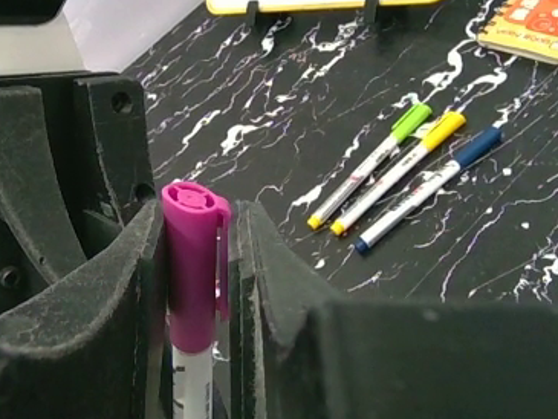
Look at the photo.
<question>How far does the hand have to reach forward to get level with the yellow-capped pen near (453, 120)? Round it. Spell it out.</question>
<answer>nine inches</answer>
<question>Along the approach direction, how far is the white pen near (489, 138) past the fingertips? Round it. Spell it out.</question>
<answer>eight inches</answer>
<question>If I'm looking through this camera, how far away is the magenta cap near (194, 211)? Round it. Spell it out.</question>
<answer>five inches</answer>
<question>How far does the TCP still need to travel forward to reach the level of the green-capped pen near (419, 112)? Round it. Spell it out.</question>
<answer>ten inches</answer>
<question>distance left right from fingers to the green-capped pen near (419, 112)? Round it. Spell it out.</question>
<answer>right by seven inches</answer>
<question>Left of the end effector or right of it, where's the yellow-capped pen near (453, 120)?</question>
<answer>right</answer>
